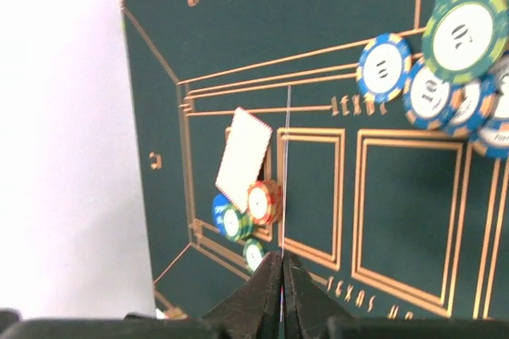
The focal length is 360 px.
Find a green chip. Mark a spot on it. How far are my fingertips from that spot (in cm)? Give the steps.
Where the fingertips would meet: pixel (282, 260), depth ~ 14.9 cm
Green chip: pixel (468, 30), depth ~ 15.5 cm
Forward = object depth - fingertip depth = 15.5 - 14.9 = 0.6 cm
Right of the fingertips ~ 8.1 cm
Down from the fingertips ~ -10.0 cm
Total distance = sqrt(forward**2 + right**2 + down**2) = sqrt(0.6**2 + 8.1**2 + (-10.0)**2) = 12.9 cm
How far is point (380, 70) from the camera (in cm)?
21.9
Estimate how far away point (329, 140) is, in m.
0.267
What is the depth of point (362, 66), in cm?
22.9
